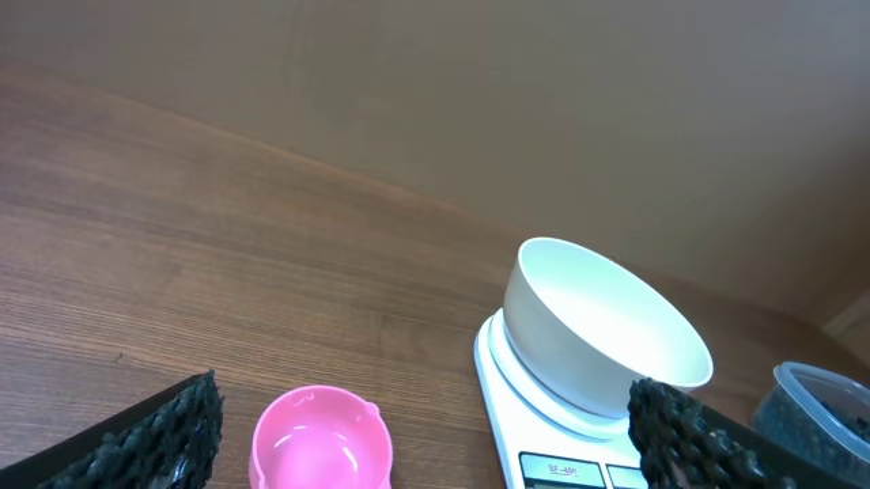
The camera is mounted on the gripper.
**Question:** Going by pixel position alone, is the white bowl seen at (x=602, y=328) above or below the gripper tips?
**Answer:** above

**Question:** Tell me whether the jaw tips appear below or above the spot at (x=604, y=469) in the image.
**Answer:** above

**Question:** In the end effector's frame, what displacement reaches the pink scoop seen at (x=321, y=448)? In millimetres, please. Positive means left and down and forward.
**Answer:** (66, 147, 107)

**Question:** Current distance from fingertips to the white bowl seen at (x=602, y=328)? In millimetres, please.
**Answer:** 359

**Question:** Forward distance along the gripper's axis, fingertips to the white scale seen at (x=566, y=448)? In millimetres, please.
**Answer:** 144

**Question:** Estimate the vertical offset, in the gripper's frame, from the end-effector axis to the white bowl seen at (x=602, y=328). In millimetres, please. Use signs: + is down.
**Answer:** 180

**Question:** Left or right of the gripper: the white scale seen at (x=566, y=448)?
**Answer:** right

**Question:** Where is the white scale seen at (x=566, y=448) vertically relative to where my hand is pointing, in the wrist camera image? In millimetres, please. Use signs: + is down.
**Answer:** 192

